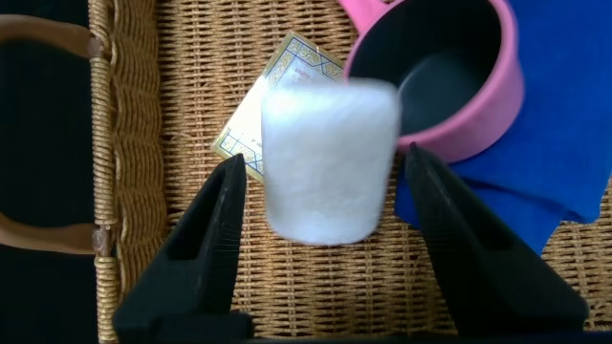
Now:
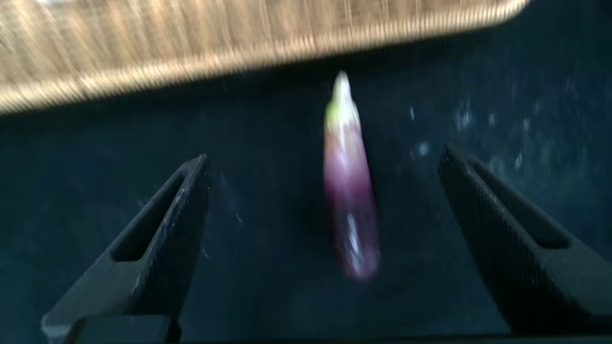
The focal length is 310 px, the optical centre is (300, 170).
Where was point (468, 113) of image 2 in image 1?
out of view
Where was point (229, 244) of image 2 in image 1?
out of view
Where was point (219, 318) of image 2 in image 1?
out of view
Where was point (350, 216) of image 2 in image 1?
out of view
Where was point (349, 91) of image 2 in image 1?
out of view
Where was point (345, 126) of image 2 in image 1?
out of view
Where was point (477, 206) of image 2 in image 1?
on the gripper
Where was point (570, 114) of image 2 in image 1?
out of view
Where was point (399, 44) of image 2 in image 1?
out of view
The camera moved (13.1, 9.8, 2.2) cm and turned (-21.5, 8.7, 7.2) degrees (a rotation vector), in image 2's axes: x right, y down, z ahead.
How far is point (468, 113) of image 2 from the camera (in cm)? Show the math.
Match in image 1: out of view, so can't triangulate
Depth: about 27.3 cm
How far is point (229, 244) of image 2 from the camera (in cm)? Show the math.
Match in image 1: out of view, so can't triangulate
Depth: about 28.3 cm
